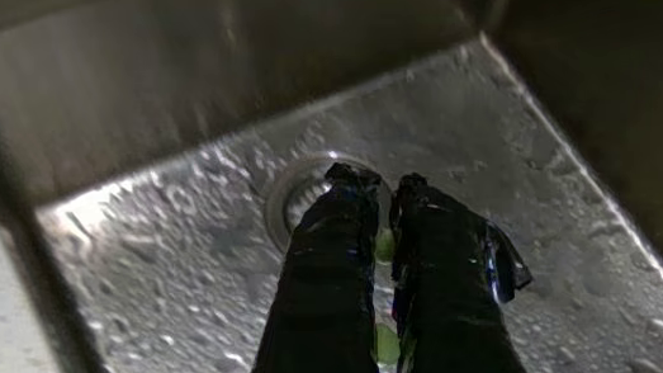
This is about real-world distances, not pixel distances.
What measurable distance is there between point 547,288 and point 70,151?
405 millimetres

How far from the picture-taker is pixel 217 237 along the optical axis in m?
0.685

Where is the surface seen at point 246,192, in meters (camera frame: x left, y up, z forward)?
(0.073, -0.006, 0.711)

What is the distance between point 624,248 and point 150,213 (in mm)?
411

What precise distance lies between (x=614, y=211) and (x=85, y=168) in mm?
457

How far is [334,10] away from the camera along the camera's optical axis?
0.669 meters

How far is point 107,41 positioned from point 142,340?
8.89 inches

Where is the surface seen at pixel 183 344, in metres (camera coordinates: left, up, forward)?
(0.116, -0.123, 0.634)

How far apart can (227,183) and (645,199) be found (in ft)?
1.174

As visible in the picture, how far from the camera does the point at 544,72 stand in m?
0.776

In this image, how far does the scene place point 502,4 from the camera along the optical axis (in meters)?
0.784

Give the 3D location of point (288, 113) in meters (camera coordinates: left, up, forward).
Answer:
(0.039, 0.064, 0.749)

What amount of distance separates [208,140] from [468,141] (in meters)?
0.235

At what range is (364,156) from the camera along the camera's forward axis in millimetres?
747

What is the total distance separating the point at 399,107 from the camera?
77.6 centimetres

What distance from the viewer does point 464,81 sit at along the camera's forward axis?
80.0 centimetres

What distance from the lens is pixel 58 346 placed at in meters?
0.408

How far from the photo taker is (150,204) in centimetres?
69.2
